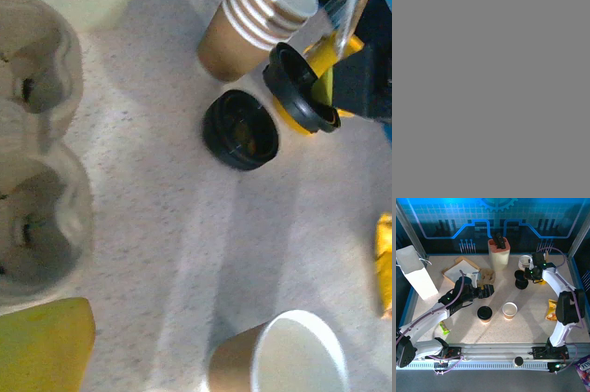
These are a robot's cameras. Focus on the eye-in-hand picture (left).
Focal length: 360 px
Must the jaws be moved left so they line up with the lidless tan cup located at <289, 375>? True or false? False.
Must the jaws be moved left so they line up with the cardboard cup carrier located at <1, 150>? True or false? True.
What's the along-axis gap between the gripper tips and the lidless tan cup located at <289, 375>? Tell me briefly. About 10.9 cm.
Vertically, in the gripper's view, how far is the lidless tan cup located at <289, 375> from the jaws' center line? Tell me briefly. Shift 17.5 cm down to line up.
